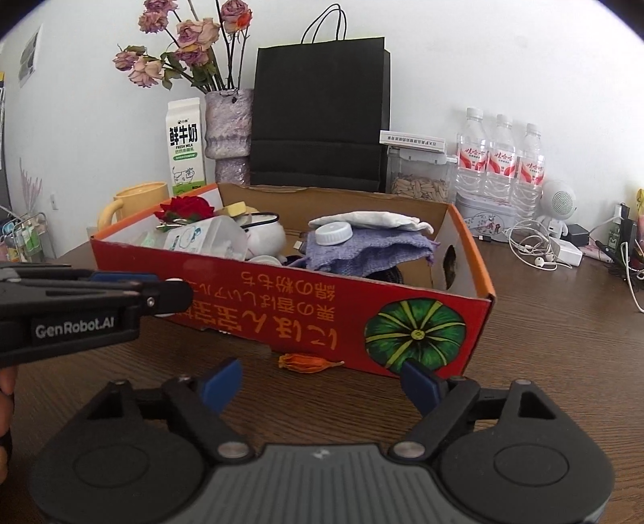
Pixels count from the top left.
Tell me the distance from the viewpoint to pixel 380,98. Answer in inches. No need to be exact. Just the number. 16
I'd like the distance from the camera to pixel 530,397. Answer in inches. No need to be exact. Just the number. 3
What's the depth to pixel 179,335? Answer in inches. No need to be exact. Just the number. 9
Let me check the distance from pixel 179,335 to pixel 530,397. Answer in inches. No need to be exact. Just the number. 9
